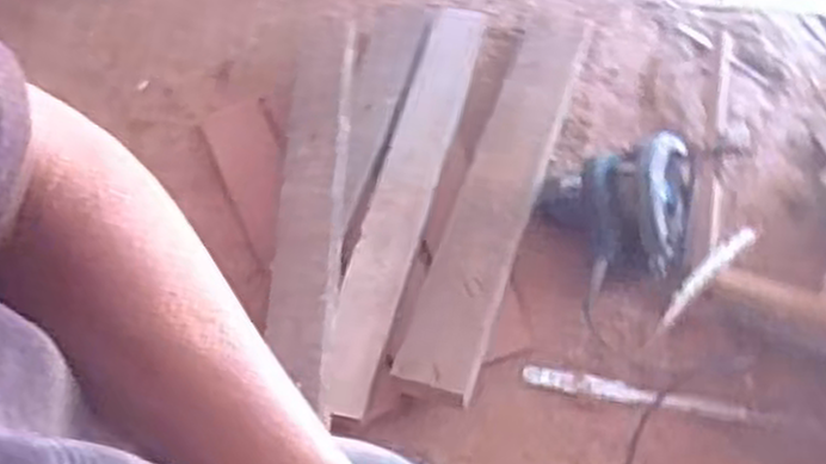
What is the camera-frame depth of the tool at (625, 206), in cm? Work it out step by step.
Edges: (536, 205), (692, 205)
Real size across the line of sight ~ 23.6 cm
Size in the image = 692 - 536 = 156 px
Focal length ~ 930 px
Distance = focal length * real size / size in the image = 930 * 23.6 / 156 = 140.7 cm
